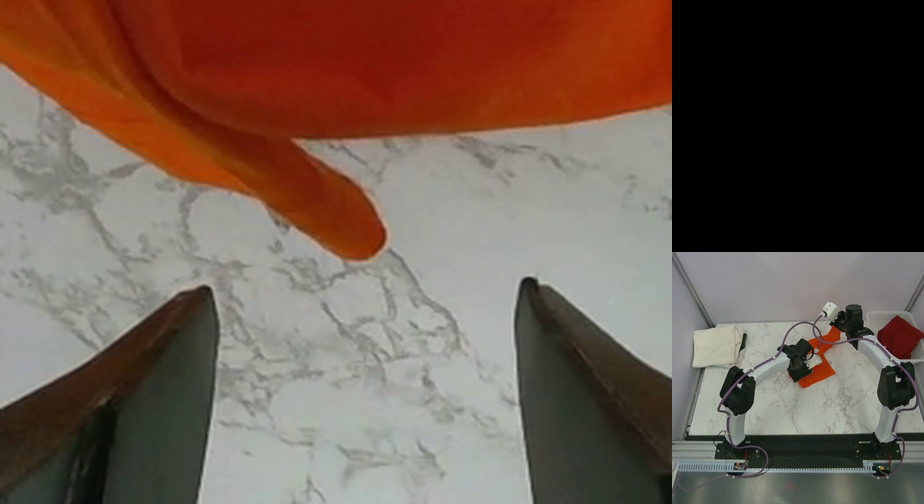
The range from the camera to point (551, 405) is 12.1 centimeters.
The range from the camera to point (589, 180) is 19.0 centimeters.
In this image, the depth of point (617, 1) is roughly 14.7 centimeters.
Point (103, 312) lies at roughly 24.5 centimeters from the camera.
Seen from the camera, point (3, 445) lies at a depth of 8.7 centimeters.
The distance from the camera to point (118, 54) comes out to 11.5 centimeters.
From the lens, point (556, 500) is about 11.8 centimeters away.
